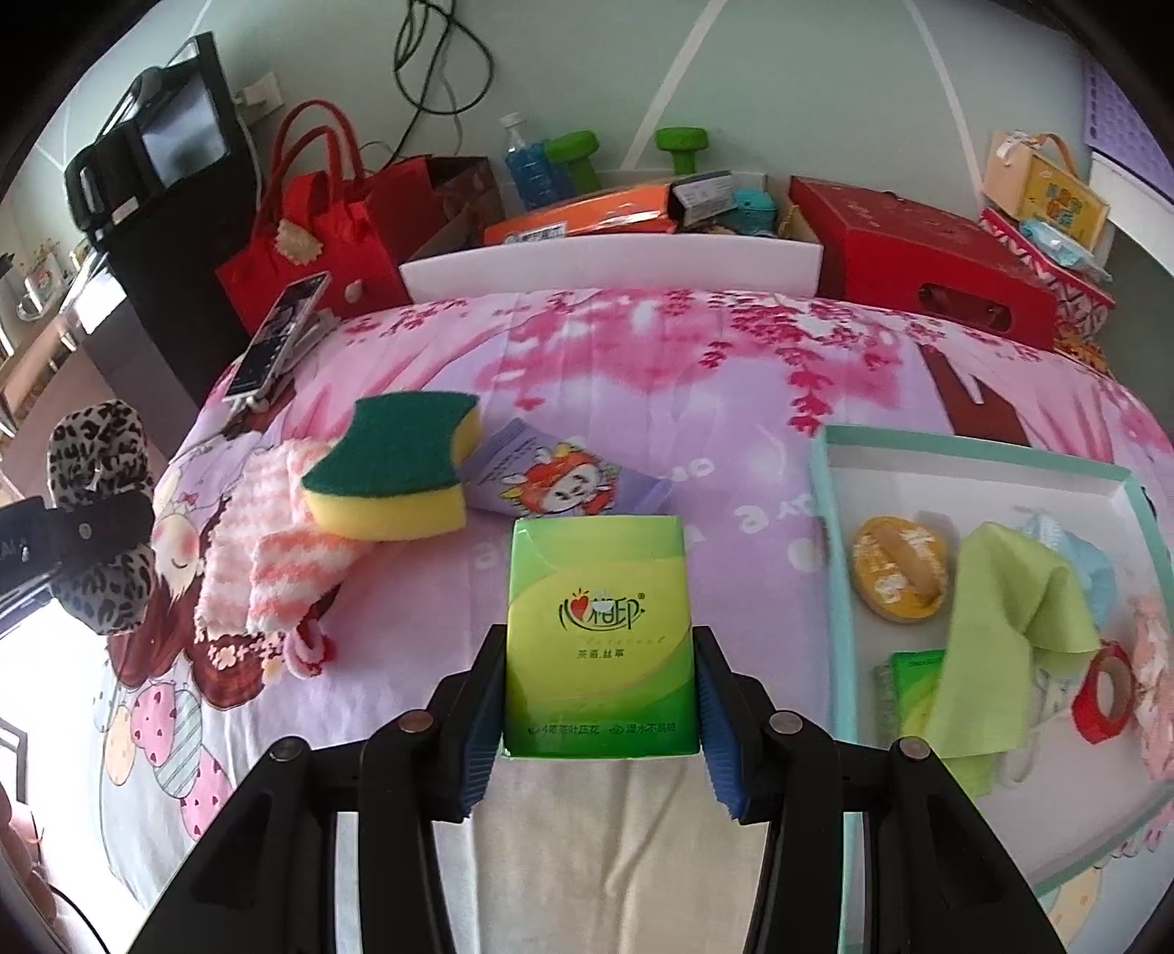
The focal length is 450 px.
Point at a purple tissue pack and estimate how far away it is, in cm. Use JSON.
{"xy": [566, 481], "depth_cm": 20.4}
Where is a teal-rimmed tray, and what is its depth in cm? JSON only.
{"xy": [833, 588], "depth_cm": 16.7}
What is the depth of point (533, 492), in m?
0.202
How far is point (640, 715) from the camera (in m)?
0.095
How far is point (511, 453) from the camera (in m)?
0.228
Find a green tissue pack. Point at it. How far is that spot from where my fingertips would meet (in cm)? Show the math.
Where the fingertips would meet: pixel (598, 642), depth ~ 12.9 cm
Green tissue pack: pixel (599, 632), depth ~ 10.4 cm
Forward = object depth - fingertip depth = 10.4 - 12.9 = -2.5 cm
Right of the fingertips ~ 0.0 cm
Down from the fingertips ~ -1.0 cm
Total distance = sqrt(forward**2 + right**2 + down**2) = sqrt((-2.5)**2 + 0.0**2 + (-1.0)**2) = 2.7 cm
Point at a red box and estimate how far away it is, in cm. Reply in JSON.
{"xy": [925, 254], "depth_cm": 31.2}
